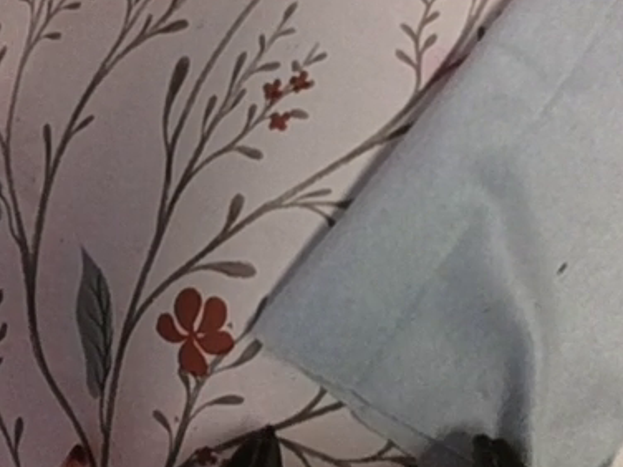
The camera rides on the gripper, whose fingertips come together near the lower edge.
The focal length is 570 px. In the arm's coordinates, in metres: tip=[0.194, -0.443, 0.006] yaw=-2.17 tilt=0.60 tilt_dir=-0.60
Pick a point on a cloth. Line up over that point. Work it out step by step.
Cloth: at (504, 287)
Spot straight below the gripper: (374, 460)
Error right in the picture ≈ 0.024 m
Error up in the picture ≈ 0.032 m
Picture right, in the arm's axes = (cos(yaw), sin(yaw)) = (cos(-2.17), sin(-2.17)) = (-0.564, -0.826)
Picture up, in the arm's axes = (-sin(yaw), cos(yaw)) = (0.826, -0.564)
Move = error right * picture right + error up * picture up = 0.024 * (-0.564, -0.826) + 0.032 * (0.826, -0.564) = (0.013, -0.038) m
Target = tip + move = (0.194, -0.443) + (0.013, -0.038) = (0.207, -0.481) m
Distance to move = sqrt(0.013^2 + (-0.038)^2) = 0.040 m
Lined up before the move (within 0.02 m)? 0.040 >= 0.02, so no
